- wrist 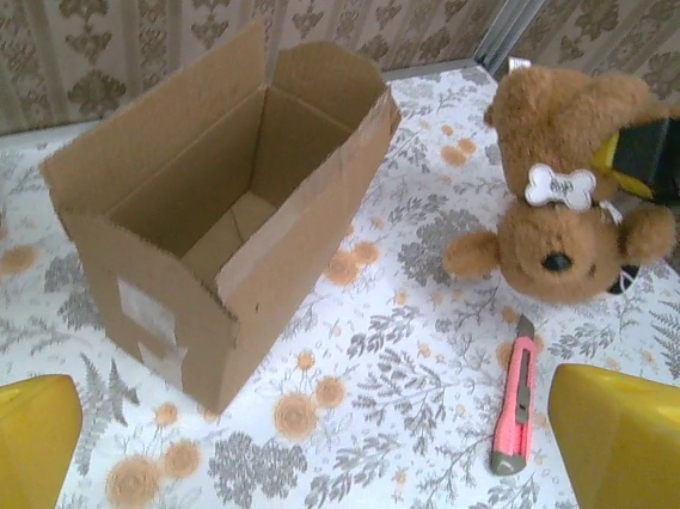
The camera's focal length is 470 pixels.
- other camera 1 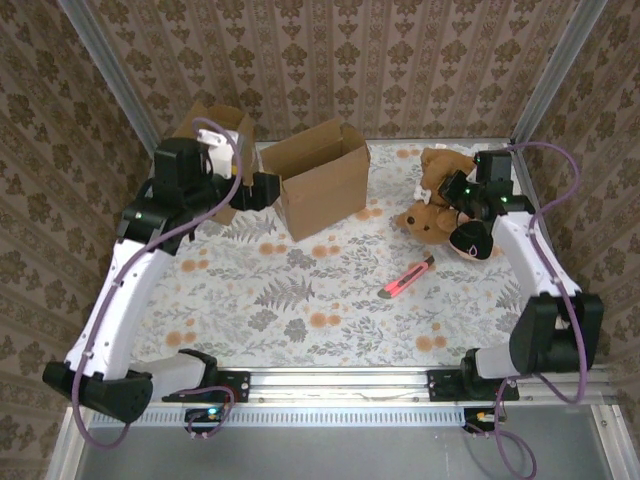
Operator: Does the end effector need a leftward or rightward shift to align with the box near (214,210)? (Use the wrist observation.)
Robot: left
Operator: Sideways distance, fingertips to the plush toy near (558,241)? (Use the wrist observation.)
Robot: right 22.0 cm
